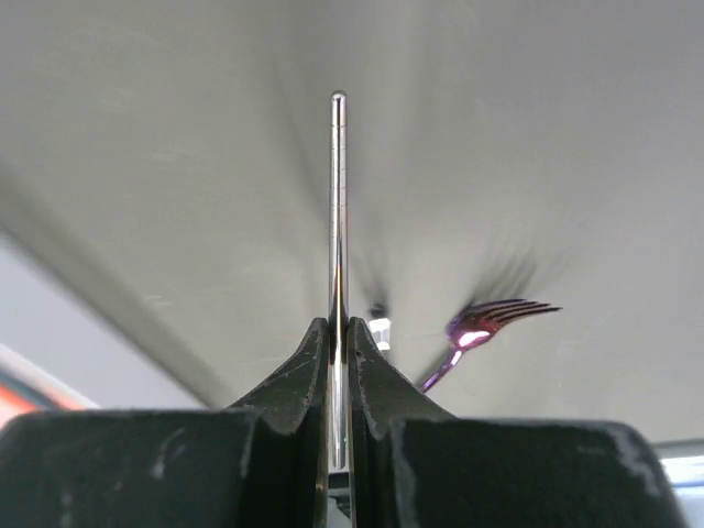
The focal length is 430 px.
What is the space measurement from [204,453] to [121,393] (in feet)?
0.661

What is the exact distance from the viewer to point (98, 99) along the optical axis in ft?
0.400

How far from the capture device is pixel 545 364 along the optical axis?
22.9cm

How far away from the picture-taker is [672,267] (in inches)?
6.84

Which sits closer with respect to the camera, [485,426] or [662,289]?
[485,426]

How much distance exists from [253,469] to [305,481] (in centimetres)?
2.5

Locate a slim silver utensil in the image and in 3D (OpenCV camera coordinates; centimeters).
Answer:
(338, 198), at (-0.5, -2.3, 14.5)

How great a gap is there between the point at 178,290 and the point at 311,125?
0.098 m

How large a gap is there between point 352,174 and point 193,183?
53 millimetres

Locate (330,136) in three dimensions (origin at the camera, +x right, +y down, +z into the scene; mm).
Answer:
(-6, -40, 131)

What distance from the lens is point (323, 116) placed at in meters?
0.126

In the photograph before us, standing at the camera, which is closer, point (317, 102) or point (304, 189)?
point (317, 102)

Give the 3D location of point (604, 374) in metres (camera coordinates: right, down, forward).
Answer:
(0.140, 0.059, 0.237)

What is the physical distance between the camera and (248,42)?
0.111 m

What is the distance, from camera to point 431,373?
235 mm

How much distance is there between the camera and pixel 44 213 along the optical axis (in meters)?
0.153

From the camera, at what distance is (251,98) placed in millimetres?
122

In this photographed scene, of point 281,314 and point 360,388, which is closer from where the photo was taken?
point 360,388
